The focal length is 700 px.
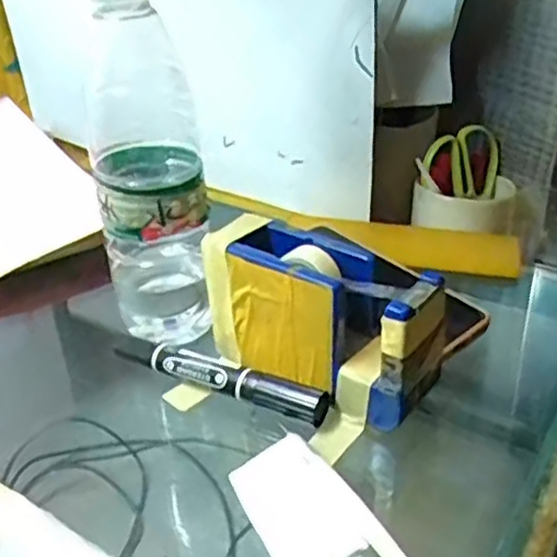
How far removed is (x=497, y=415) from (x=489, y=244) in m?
0.165

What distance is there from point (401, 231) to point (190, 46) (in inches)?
9.28

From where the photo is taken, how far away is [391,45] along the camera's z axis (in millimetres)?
561

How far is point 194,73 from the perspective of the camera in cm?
60.7

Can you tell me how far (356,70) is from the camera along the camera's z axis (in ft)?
1.689

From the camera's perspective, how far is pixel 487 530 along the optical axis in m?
0.533

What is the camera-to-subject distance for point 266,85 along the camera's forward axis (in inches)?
22.58

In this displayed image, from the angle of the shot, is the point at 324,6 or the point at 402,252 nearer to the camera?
the point at 324,6

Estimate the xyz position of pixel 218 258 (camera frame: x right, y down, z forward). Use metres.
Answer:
(-0.034, -0.011, 0.401)

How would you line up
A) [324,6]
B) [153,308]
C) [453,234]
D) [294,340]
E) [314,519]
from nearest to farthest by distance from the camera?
[314,519], [294,340], [153,308], [324,6], [453,234]

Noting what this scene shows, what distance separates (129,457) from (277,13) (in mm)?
372

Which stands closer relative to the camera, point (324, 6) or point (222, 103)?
point (324, 6)

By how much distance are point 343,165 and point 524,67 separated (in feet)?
0.557

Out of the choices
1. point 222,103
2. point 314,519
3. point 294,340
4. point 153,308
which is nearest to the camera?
point 314,519

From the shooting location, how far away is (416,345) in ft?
1.146

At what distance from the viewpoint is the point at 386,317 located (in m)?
0.340

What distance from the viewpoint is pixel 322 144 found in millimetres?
570

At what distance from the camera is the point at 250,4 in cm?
53.7

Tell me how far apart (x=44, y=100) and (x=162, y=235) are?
43.2 centimetres

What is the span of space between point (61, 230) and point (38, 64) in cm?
29.1

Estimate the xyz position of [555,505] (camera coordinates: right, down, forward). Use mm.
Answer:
(134, 110, 336)

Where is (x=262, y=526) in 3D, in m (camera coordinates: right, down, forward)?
(-0.007, 0.114, 0.325)

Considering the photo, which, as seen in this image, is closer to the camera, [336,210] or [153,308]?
[153,308]
